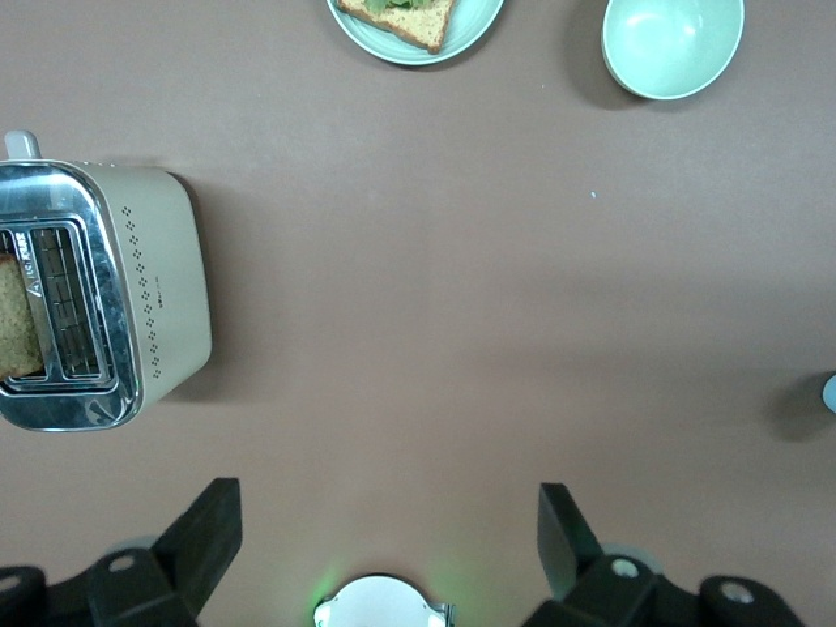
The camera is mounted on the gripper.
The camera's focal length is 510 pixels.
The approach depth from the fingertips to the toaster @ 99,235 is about 0.28 m.
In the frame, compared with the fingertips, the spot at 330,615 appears lower.
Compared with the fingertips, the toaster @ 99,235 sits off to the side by 0.27 m to the left.
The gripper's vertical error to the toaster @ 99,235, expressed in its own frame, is 0.11 m up.
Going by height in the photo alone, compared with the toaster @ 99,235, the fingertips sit lower.
